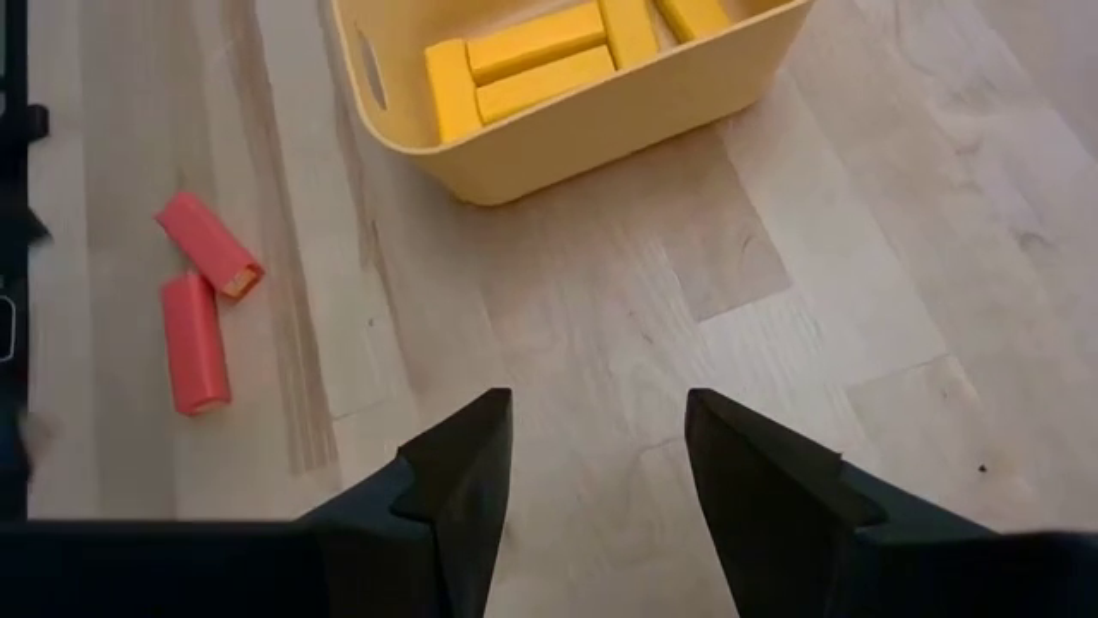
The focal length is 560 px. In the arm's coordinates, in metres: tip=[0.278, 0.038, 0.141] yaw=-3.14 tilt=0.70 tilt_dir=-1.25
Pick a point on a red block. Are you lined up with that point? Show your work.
Red block: pixel (193, 332)
Going straight down, the gripper lands at: (658, 448)
Offset right in the image ~ -0.240 m
Offset up in the image ~ 0.060 m
Image right, in the arm's axes = (cos(yaw), sin(yaw)) = (cos(-3.14), sin(-3.14)) = (-1.000, -0.002)
Image up, in the arm's axes = (-sin(yaw), cos(yaw)) = (0.002, -1.000)
Move = offset right * image right + offset up * image up = -0.240 * (-1.000, -0.002) + 0.060 * (0.002, -1.000) = (0.240, -0.060) m
New position = tip + move = (0.278, 0.038) + (0.240, -0.060) = (0.518, -0.022) m
Distance to move = sqrt(0.240**2 + (-0.060)**2) = 0.247 m
Lined up (within 0.02 m)? 0.247 >= 0.02, so no
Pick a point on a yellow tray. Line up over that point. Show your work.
Yellow tray: pixel (707, 76)
Going straight down, the gripper lands at: (658, 448)
Offset right in the image ~ 0.032 m
Offset up in the image ~ 0.146 m
Image right, in the arm's axes = (cos(yaw), sin(yaw)) = (cos(-3.14), sin(-3.14)) = (-1.000, -0.002)
Image up, in the arm's axes = (-sin(yaw), cos(yaw)) = (0.002, -1.000)
Move = offset right * image right + offset up * image up = 0.032 * (-1.000, -0.002) + 0.146 * (0.002, -1.000) = (-0.032, -0.146) m
New position = tip + move = (0.278, 0.038) + (-0.032, -0.146) = (0.246, -0.108) m
Distance to move = sqrt((-0.032)**2 + (-0.146)**2) = 0.149 m
Lined up before moving (within 0.02 m)? 0.149 >= 0.02, so no
